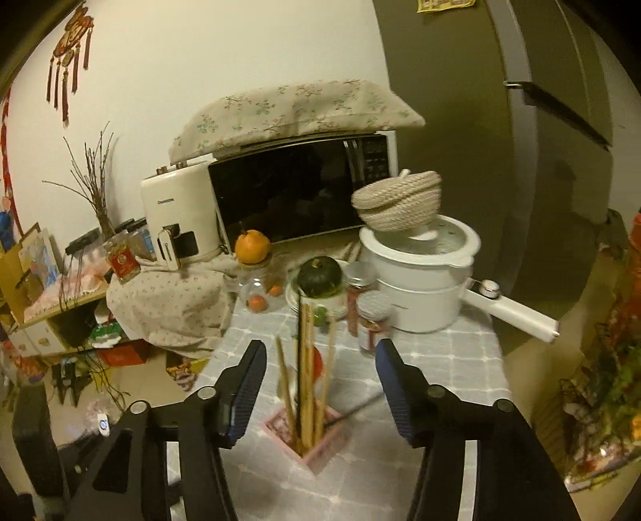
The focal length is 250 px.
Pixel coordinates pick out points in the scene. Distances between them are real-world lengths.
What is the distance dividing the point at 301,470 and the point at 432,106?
0.892 metres

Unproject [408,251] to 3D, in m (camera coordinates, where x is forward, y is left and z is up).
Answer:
(0.398, -0.145, 0.051)

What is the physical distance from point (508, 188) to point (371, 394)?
499 mm

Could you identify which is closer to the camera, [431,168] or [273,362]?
[273,362]

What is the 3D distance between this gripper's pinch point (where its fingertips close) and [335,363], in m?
0.329

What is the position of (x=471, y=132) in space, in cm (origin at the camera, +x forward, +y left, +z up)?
(43.5, -36.3, 36.3)

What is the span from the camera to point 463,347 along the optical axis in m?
0.406

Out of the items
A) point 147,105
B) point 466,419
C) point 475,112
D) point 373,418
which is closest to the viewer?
point 466,419

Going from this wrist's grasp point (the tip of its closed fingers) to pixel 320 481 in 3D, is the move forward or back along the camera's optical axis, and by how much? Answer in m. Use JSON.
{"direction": "forward", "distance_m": 0.130}

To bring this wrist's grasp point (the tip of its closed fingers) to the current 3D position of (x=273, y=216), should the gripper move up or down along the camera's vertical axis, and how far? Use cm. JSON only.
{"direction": "up", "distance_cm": 19.6}

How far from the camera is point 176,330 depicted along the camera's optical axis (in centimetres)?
66.6

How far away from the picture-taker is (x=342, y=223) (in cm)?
62.2

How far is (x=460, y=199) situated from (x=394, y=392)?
0.657 m

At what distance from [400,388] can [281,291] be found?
1.702 ft

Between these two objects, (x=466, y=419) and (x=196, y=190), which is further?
(x=196, y=190)

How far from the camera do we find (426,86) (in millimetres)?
508

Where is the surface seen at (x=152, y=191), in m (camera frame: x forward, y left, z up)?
(0.518, 0.458, 0.245)

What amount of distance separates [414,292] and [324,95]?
0.454m

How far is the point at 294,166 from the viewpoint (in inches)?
20.47

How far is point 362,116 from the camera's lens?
1.515 ft

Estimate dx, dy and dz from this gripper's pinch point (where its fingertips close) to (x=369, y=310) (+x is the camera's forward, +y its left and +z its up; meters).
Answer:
(0.248, -0.073, -0.007)

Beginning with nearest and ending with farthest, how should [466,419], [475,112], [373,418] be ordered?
[466,419] → [373,418] → [475,112]

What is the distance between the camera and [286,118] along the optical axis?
443mm

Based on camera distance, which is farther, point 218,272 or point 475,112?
point 218,272

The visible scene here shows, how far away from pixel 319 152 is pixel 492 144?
0.404 meters

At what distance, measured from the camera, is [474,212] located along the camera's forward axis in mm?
528

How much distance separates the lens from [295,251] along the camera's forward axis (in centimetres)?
66.7
